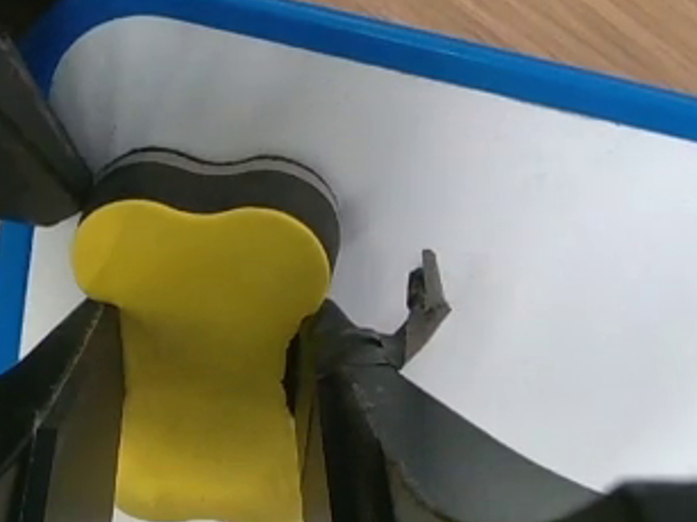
Input: Which is farther out, the spot at pixel column 464, row 373 or the yellow eraser at column 189, row 348?
Output: The spot at pixel column 464, row 373
Input: Give the depth of the spot at pixel column 412, row 255 relative to the camera.
Output: ~14.8 cm
Input: quick check: the spot at pixel column 468, row 98 or the spot at pixel column 223, row 493 closer to cam?
Output: The spot at pixel column 468, row 98
Input: Next, the distance between the yellow eraser at column 189, row 348 and the spot at pixel column 602, row 114.
Output: ~7.1 cm
